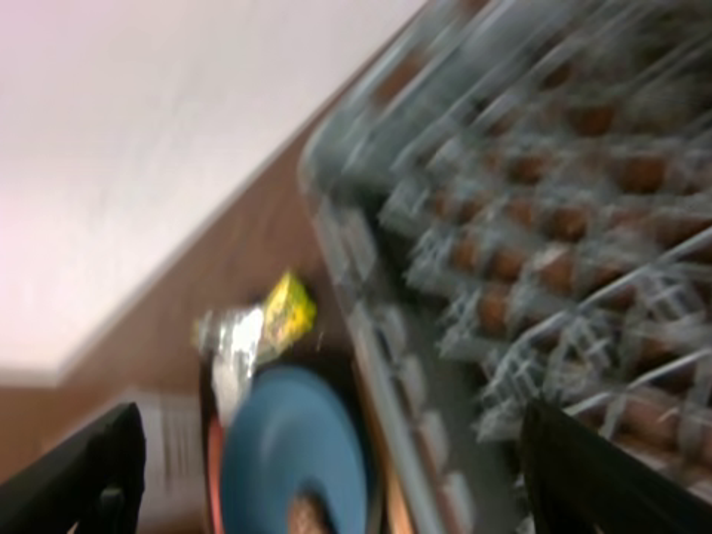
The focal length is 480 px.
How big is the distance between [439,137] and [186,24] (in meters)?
0.262

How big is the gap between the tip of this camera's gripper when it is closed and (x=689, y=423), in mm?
256

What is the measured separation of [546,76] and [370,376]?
0.822ft

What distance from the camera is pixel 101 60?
0.455 meters

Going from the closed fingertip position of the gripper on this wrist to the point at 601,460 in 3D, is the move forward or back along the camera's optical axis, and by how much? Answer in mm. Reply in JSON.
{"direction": "back", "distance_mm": 24}

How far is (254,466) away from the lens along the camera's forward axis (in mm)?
497

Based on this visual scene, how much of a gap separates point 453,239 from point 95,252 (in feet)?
1.884

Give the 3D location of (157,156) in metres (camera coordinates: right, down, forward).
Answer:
(-0.243, -0.136, 0.579)

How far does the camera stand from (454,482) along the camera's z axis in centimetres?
29.3

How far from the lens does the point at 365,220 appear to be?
16.03 inches

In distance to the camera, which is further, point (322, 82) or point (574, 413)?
point (322, 82)

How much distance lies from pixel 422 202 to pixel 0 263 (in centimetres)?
64.0

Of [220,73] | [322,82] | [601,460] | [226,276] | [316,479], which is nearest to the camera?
[601,460]

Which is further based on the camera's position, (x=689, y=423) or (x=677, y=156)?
(x=677, y=156)

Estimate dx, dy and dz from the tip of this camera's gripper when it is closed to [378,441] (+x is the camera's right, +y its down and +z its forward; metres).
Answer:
(0.023, 0.115, 0.318)

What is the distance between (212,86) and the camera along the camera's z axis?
20.15 inches

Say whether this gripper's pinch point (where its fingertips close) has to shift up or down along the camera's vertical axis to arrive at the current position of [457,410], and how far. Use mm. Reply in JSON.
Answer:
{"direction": "down", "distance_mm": 64}

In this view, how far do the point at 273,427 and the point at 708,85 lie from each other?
1.480 ft

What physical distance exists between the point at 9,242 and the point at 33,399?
1.812 feet

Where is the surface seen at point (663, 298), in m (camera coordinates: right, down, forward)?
(0.177, 0.018, 0.283)

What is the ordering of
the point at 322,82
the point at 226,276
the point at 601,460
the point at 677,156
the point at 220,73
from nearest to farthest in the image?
the point at 601,460 → the point at 677,156 → the point at 220,73 → the point at 322,82 → the point at 226,276

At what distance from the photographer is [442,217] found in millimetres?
405

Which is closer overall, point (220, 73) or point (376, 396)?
point (376, 396)

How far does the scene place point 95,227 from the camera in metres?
0.665

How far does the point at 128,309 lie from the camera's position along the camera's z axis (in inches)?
33.58

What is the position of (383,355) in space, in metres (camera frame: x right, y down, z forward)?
(0.018, 0.058, 0.320)

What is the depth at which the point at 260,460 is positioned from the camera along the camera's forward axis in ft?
1.636
